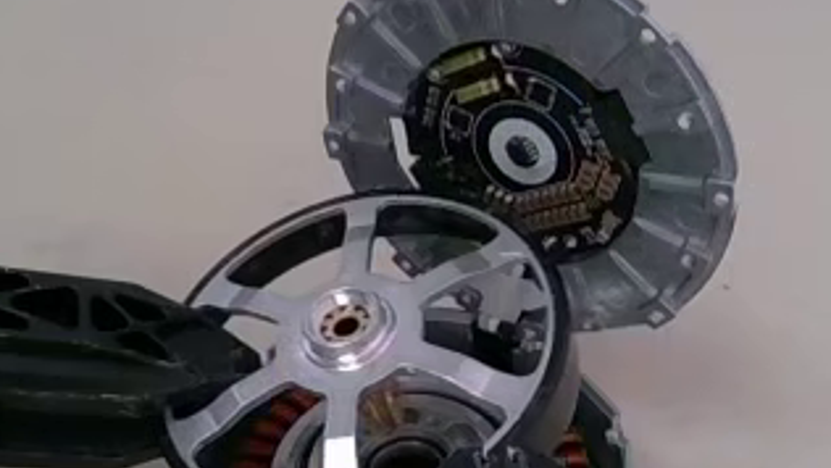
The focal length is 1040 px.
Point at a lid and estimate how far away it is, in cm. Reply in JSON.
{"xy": [506, 82], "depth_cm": 21.2}
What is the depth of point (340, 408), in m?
0.193
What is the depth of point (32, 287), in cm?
18.8
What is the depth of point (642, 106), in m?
0.195
